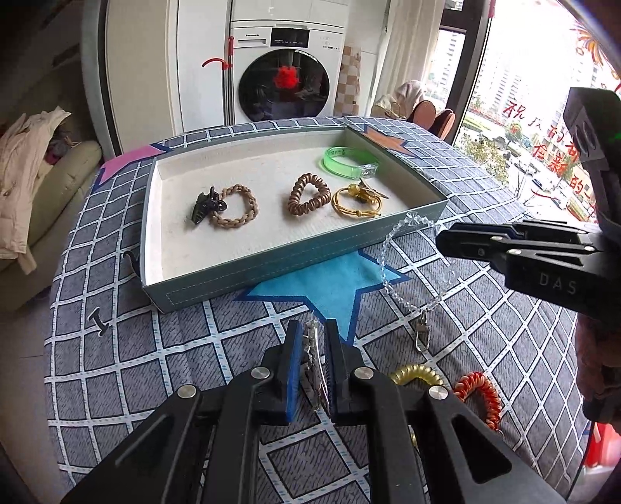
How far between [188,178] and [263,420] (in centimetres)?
28.6

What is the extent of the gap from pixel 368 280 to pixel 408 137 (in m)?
0.432

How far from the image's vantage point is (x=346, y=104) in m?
1.222

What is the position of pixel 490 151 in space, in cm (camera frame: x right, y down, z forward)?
(302.5, -195.3, 290.3)

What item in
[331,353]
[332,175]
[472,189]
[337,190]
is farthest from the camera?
[472,189]

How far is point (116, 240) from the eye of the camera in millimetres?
190

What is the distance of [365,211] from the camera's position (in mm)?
239

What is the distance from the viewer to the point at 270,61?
849mm

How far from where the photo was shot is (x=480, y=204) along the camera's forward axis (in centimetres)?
30.4

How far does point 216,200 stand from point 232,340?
132 mm

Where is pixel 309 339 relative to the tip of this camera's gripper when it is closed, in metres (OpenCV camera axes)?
(-0.002, 0.010, 0.010)

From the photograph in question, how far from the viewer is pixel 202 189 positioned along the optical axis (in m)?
0.242

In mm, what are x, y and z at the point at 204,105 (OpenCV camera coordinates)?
(-566, -832, 944)

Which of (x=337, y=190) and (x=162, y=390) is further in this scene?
(x=337, y=190)

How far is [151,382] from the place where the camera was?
11.8 centimetres

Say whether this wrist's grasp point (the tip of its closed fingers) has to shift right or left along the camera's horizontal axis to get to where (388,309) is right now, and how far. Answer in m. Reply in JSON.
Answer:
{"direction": "right", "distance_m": 0.057}

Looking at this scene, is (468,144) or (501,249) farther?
(468,144)

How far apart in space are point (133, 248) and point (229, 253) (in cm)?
10.7

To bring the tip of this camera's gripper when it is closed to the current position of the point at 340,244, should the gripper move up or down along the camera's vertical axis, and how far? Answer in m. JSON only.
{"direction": "up", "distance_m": 0.051}

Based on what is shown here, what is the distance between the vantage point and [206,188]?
0.244m

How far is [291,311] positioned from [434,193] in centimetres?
20.4

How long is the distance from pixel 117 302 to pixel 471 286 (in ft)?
1.055

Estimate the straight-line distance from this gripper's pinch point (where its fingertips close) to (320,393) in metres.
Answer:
0.041

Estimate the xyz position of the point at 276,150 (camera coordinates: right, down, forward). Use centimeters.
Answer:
(-5.2, -16.3, 30.9)

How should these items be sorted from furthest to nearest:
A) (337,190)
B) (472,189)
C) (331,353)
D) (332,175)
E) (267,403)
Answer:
(472,189) > (332,175) > (337,190) > (331,353) > (267,403)

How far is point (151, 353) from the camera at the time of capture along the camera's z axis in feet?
0.427

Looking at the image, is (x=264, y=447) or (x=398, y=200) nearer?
(x=264, y=447)
